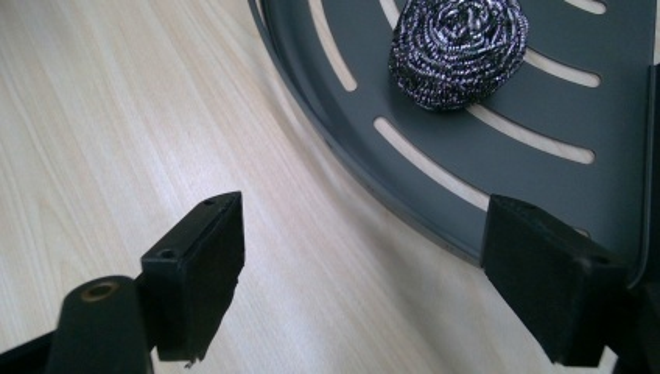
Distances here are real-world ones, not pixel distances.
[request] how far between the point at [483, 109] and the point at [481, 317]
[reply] ~104 millimeters
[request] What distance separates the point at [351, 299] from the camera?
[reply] 171 millimeters.
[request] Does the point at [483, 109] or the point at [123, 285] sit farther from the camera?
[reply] The point at [483, 109], by depth.
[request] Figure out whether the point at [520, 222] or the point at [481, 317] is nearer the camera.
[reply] The nearer one is the point at [520, 222].
